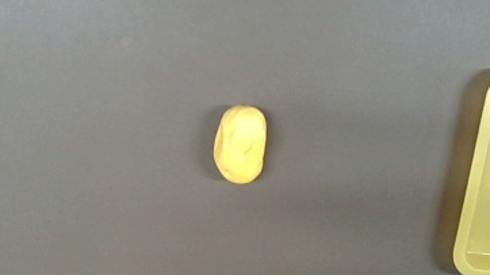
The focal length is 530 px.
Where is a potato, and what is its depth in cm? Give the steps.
Position in the image: (240, 144)
Edge pixels: (234, 184), (246, 105)
Size in pixels = √((246 - 234)² + (184 - 105)²) = 80 px
True size ≈ 8.9 cm
Depth = focal length × true size / size in pixels = 530 × 8.9 / 80 = 59.0 cm
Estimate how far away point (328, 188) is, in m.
0.631
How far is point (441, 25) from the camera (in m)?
0.590
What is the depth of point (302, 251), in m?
0.645
